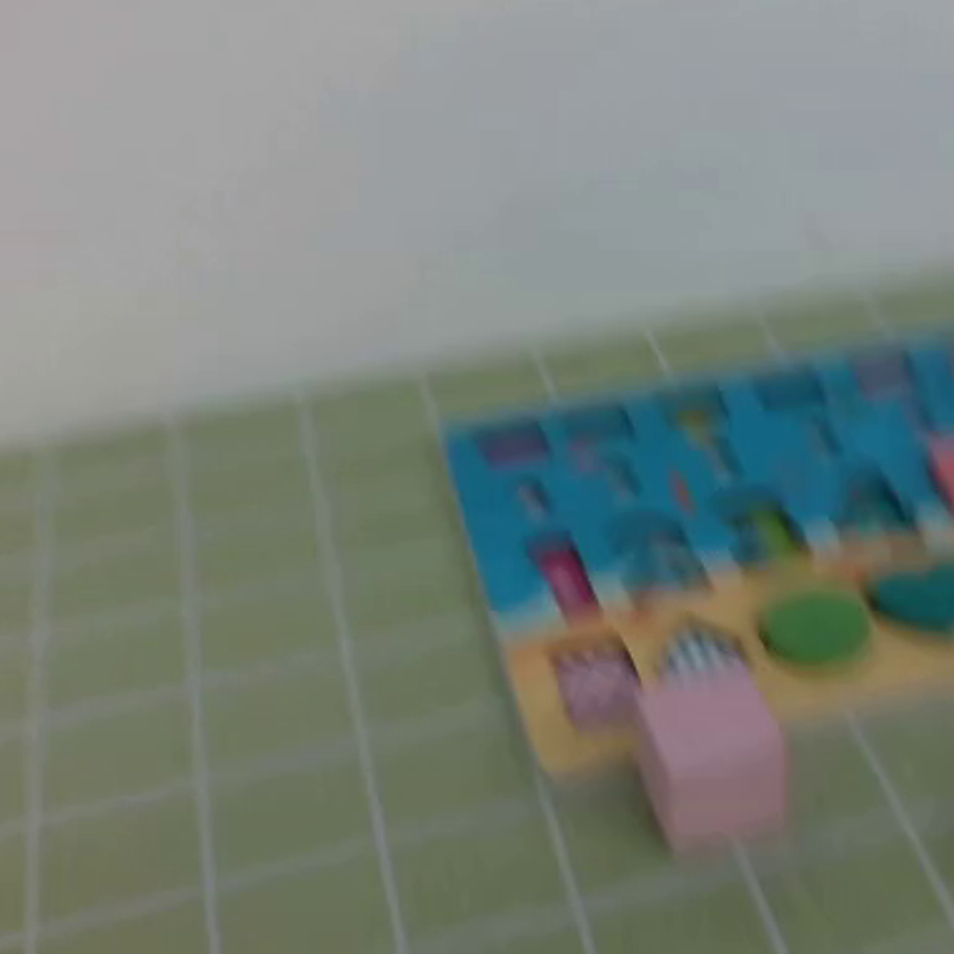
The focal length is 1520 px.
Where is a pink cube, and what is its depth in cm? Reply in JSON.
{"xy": [714, 752], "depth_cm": 42.5}
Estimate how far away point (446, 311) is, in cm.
66.6
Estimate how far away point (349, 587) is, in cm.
54.6
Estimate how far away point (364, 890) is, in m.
0.436
